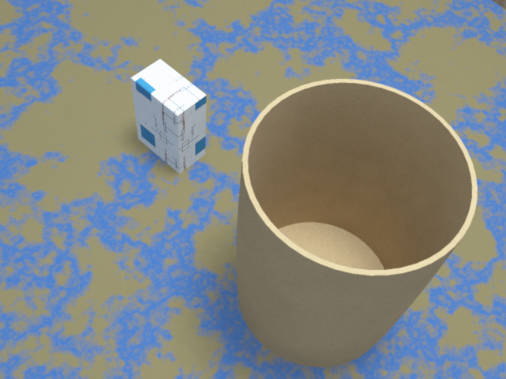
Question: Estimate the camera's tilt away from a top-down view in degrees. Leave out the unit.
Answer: 33

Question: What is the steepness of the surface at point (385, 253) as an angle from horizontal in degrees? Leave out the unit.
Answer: 85

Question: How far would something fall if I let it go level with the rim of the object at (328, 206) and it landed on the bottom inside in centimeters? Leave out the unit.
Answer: 15.1

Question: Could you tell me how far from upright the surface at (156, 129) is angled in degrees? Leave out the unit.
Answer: 0

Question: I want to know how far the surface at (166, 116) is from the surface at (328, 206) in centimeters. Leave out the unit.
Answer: 13.6

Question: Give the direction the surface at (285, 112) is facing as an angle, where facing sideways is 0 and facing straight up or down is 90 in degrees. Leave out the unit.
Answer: 0

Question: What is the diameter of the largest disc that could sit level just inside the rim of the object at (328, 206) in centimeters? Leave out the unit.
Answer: 12.0

